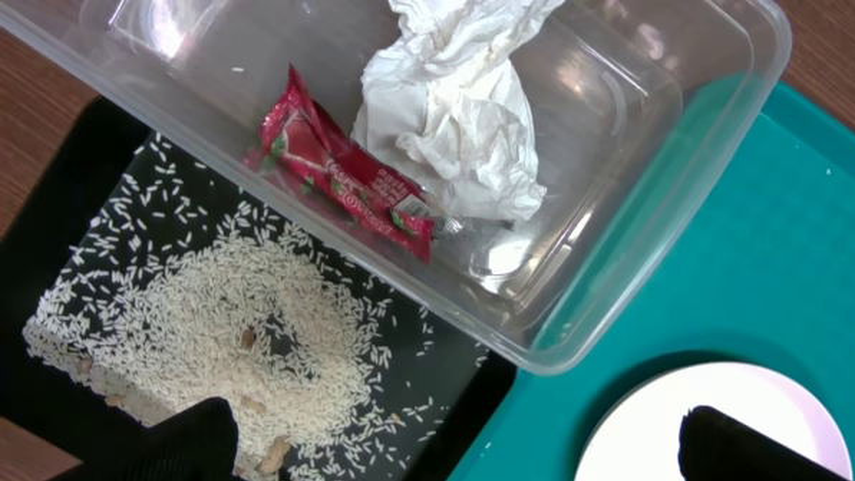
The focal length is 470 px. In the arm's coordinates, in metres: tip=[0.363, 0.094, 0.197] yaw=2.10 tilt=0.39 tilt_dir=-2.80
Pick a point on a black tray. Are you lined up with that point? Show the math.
Black tray: pixel (52, 407)
Where the gripper would land: (439, 321)
Error right in the image ≈ -0.237 m
Error up in the image ≈ -0.074 m
Image right, in the arm's axes = (cos(yaw), sin(yaw)) = (cos(2.10), sin(2.10)) = (-0.505, 0.863)
Image up, in the arm's axes = (-sin(yaw), cos(yaw)) = (-0.863, -0.505)
Move = error right · image right + error up · image up = -0.237 · (-0.505, 0.863) + (-0.074) · (-0.863, -0.505) = (0.184, -0.167) m
Target = tip + move = (0.363, 0.094) + (0.184, -0.167) = (0.547, -0.073) m
Length of the move = √(0.184² + (-0.167)²) = 0.248 m
Lined up (within 0.02 m)? 0.248 ≥ 0.02, so no
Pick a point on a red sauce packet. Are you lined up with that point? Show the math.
Red sauce packet: pixel (304, 138)
Where the gripper would land: (439, 321)
Error right in the image ≈ -0.072 m
Error up in the image ≈ 0.087 m
Image right, in the arm's axes = (cos(yaw), sin(yaw)) = (cos(2.10), sin(2.10)) = (-0.505, 0.863)
Image up, in the arm's axes = (-sin(yaw), cos(yaw)) = (-0.863, -0.505)
Move = error right · image right + error up · image up = -0.072 · (-0.505, 0.863) + 0.087 · (-0.863, -0.505) = (-0.039, -0.106) m
Target = tip + move = (0.363, 0.094) + (-0.039, -0.106) = (0.324, -0.012) m
Length of the move = √((-0.039)² + (-0.106)²) = 0.113 m
Lined up (within 0.02 m)? 0.113 ≥ 0.02, so no
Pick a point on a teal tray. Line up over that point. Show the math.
Teal tray: pixel (779, 292)
Where the gripper would land: (439, 321)
Error right in the image ≈ 0.229 m
Error up in the image ≈ 0.000 m
Image right, in the arm's axes = (cos(yaw), sin(yaw)) = (cos(2.10), sin(2.10)) = (-0.505, 0.863)
Image up, in the arm's axes = (-sin(yaw), cos(yaw)) = (-0.863, -0.505)
Move = error right · image right + error up · image up = 0.229 · (-0.505, 0.863) + 0.000 · (-0.863, -0.505) = (-0.116, 0.198) m
Target = tip + move = (0.363, 0.094) + (-0.116, 0.198) = (0.247, 0.292) m
Length of the move = √((-0.116)² + 0.198²) = 0.229 m
Lined up already (within 0.02 m)? 0.229 ≥ 0.02, so no
